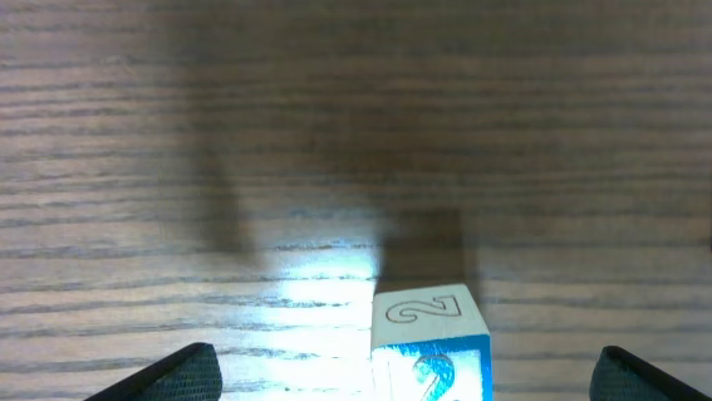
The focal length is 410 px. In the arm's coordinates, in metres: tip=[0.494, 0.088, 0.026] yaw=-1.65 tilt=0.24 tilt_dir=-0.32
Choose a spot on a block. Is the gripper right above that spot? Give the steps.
Block: pixel (431, 347)
Where the gripper would land: (397, 360)
Error right in the picture ≈ 0.008 m
Error up in the picture ≈ 0.004 m
Picture right, in the arm's axes = (cos(yaw), sin(yaw)) = (cos(-1.65), sin(-1.65)) = (-0.079, -0.997)
Picture up, in the arm's axes = (-sin(yaw), cos(yaw)) = (0.997, -0.079)
Move = error right × picture right + error up × picture up = 0.008 × (-0.079, -0.997) + 0.004 × (0.997, -0.079) = (0.003, -0.008) m
Target = tip + move = (0.494, 0.088) + (0.003, -0.008) = (0.497, 0.080) m
Distance to move = √(0.003² + (-0.008)²) = 0.009 m
Lined up (within 0.02 m)? 0.009 < 0.02, so yes
